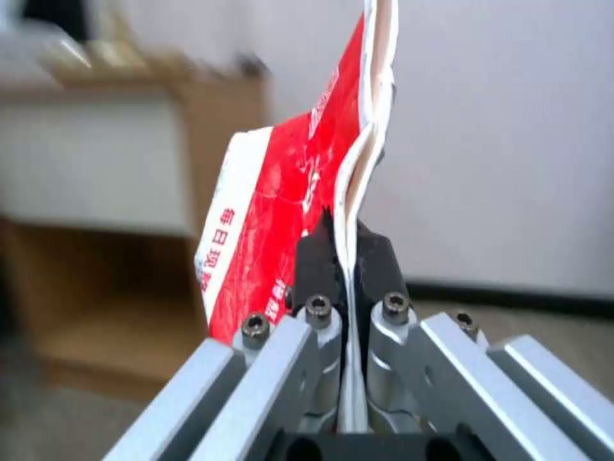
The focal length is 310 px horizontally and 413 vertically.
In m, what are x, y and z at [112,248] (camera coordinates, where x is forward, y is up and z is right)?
(0.760, -0.029, -0.481)

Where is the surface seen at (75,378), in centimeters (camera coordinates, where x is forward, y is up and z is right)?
(59.6, -21.2, -44.9)

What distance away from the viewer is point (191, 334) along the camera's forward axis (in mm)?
629

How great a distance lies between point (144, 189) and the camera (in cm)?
42.9

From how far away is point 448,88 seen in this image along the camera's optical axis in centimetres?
67.7

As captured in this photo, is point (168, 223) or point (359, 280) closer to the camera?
point (359, 280)

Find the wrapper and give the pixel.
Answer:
(288, 211)

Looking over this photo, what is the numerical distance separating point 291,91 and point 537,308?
712 mm

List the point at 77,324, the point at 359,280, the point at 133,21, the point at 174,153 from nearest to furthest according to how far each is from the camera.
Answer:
the point at 359,280 < the point at 174,153 < the point at 77,324 < the point at 133,21

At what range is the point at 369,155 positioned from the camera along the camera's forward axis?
0.431 ft

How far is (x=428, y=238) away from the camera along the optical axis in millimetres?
761

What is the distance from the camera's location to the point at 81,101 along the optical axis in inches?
16.14

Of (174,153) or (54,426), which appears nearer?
(174,153)

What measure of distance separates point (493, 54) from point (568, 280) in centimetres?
42.7

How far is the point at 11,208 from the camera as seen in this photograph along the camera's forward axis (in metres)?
0.486

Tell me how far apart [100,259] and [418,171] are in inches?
30.11

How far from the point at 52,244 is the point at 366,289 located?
0.741 m

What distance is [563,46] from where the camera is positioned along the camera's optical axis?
61.5 cm
